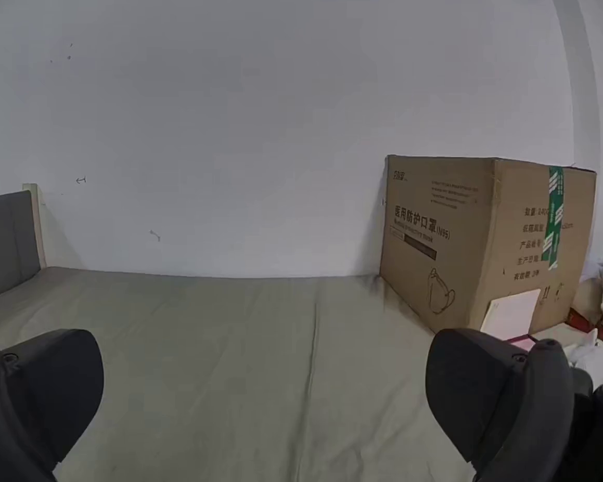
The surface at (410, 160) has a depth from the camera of 96 centimeters.
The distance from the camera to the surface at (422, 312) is 88 centimeters.
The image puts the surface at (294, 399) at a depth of 55 centimeters.
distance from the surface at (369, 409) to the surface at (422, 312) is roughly 44 centimeters
